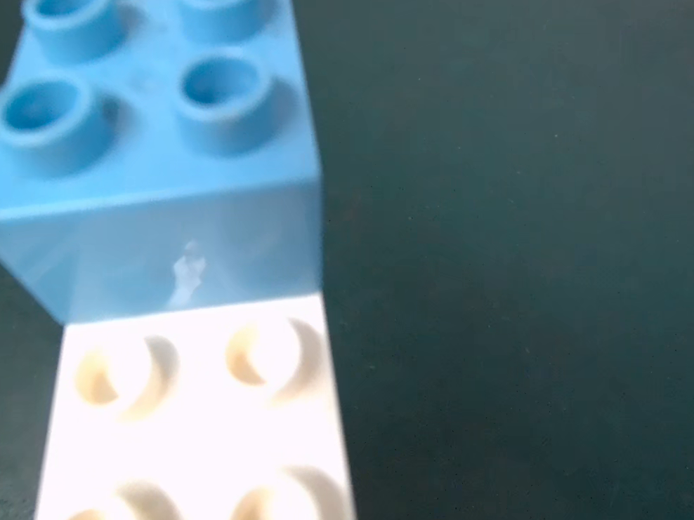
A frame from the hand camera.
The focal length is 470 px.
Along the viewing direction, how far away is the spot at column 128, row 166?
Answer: 68 mm.
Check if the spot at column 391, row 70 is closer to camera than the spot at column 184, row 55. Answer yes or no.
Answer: No.
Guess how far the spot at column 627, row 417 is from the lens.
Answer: 196 mm.
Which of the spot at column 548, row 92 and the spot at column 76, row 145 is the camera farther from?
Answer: The spot at column 548, row 92.
